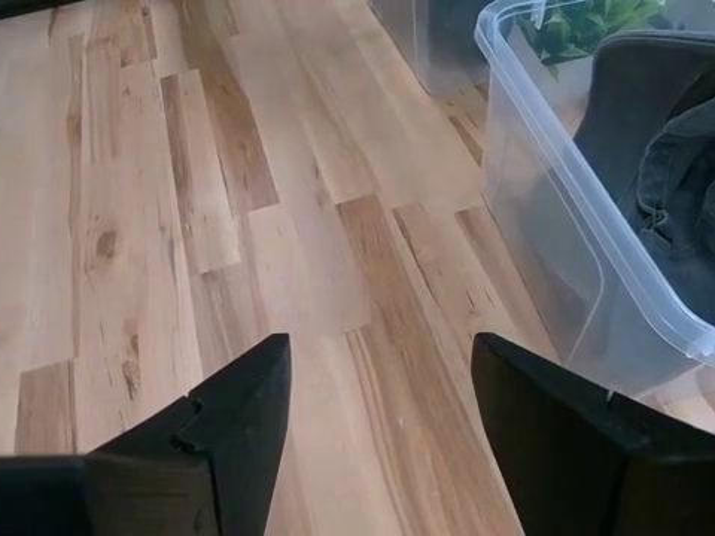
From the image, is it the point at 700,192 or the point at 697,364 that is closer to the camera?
the point at 697,364

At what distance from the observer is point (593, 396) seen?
74mm

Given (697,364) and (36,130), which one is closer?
(697,364)

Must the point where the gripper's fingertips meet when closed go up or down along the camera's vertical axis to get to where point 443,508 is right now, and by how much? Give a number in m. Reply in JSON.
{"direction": "down", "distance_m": 0.124}

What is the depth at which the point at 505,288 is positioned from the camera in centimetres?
36.4

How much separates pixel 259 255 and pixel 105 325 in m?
0.131

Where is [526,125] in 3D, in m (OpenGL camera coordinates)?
(0.097, 0.082, -0.278)

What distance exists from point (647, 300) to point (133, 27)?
0.647 m

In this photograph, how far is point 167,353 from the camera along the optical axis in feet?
1.143

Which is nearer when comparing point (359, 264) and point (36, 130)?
point (359, 264)

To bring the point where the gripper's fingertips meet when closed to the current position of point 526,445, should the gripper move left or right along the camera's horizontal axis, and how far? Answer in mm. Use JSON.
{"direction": "right", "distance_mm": 21}

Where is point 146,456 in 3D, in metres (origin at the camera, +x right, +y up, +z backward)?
(-0.025, -0.022, -0.055)

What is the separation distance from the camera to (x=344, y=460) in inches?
11.91

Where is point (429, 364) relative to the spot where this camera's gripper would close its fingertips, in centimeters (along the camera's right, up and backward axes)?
(4.2, -4.8, -22.5)

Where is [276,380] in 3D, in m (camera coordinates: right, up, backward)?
(-0.015, -0.021, -0.087)

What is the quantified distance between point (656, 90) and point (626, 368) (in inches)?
6.63

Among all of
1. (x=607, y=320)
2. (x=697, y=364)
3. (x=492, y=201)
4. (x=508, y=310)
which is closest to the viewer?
(x=697, y=364)

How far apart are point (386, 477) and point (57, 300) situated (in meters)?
0.292

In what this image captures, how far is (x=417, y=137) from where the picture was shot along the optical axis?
1.498 feet

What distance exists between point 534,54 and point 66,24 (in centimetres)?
59.5

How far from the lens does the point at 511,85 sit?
0.870ft

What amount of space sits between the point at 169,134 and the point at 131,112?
0.205 feet

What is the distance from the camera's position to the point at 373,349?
0.342 meters

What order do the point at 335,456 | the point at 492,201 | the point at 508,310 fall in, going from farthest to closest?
the point at 492,201, the point at 508,310, the point at 335,456

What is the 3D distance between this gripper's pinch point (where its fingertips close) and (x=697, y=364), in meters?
0.165

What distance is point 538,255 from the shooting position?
0.339 m

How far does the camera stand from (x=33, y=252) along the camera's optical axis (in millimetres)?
408
